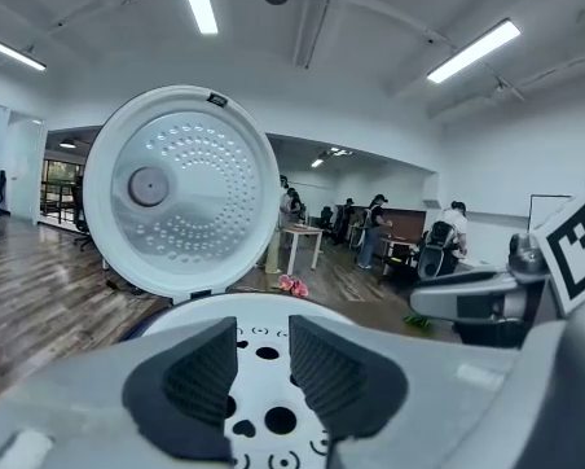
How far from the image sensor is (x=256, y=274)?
9.187 ft

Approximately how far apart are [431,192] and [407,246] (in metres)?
1.076

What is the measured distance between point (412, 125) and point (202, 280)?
3.944 metres

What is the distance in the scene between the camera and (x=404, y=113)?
2.829 metres

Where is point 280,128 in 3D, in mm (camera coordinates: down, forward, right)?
(-1563, 2646, -147)

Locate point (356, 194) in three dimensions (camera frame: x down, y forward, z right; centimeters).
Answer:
(-110.1, 545.6, 184.0)

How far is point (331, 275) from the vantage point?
3.359 m

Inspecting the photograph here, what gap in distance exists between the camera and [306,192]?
17.749 feet

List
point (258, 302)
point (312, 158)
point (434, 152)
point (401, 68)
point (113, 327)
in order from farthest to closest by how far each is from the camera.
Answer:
point (312, 158)
point (434, 152)
point (401, 68)
point (113, 327)
point (258, 302)

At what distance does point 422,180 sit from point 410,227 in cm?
98.0

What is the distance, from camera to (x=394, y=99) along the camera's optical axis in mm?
2759

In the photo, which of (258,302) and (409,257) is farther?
(409,257)

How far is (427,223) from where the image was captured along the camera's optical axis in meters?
3.438

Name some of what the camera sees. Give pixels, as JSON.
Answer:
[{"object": "tray", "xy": [271, 433]}]

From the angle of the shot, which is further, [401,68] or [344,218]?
[344,218]

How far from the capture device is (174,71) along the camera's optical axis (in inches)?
85.29

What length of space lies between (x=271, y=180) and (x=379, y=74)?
3595mm

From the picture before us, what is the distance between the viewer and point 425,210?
11.691 feet
